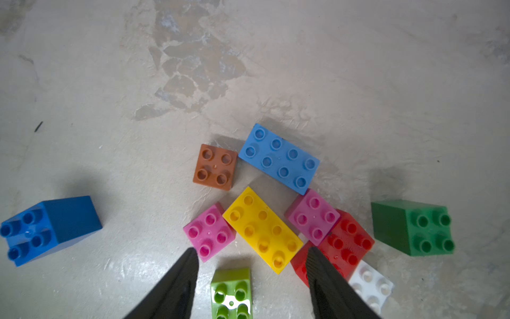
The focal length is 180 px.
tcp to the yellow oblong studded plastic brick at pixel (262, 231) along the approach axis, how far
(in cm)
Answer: 4.6 cm
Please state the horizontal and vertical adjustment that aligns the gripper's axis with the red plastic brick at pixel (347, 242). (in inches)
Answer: right: 3.1 in; down: 1.5 in
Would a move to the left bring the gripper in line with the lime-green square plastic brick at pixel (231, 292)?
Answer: yes
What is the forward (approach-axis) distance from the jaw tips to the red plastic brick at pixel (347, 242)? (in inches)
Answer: 1.7 in
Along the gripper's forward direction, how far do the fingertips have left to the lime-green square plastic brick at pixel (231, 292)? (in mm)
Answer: 21 mm
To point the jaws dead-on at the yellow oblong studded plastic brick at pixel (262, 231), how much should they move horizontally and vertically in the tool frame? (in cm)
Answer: right: 0.8 cm; down: 3.0 cm
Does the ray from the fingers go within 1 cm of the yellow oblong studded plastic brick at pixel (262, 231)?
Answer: no
